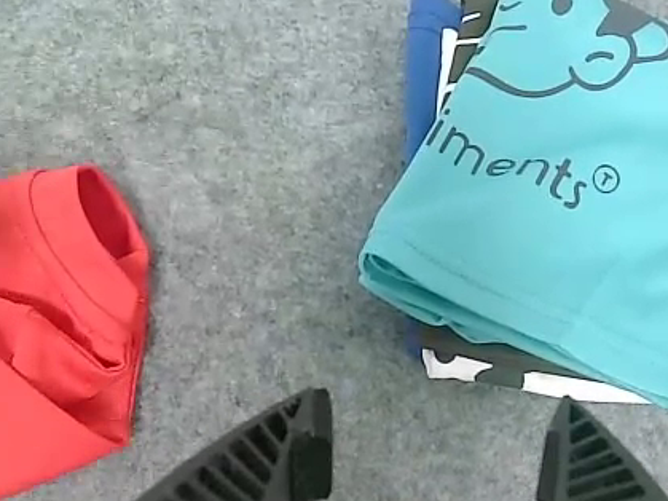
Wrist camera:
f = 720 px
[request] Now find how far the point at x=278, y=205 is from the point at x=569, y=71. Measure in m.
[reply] Approximately 0.139 meters
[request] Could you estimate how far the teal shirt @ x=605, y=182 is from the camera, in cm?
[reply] Approximately 28.8 centimeters
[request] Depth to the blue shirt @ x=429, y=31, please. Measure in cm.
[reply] Approximately 33.5 centimeters
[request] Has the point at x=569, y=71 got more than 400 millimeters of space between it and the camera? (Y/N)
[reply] N
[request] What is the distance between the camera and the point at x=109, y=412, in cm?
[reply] Approximately 28.3 centimeters
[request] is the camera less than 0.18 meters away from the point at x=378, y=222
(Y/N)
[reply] N
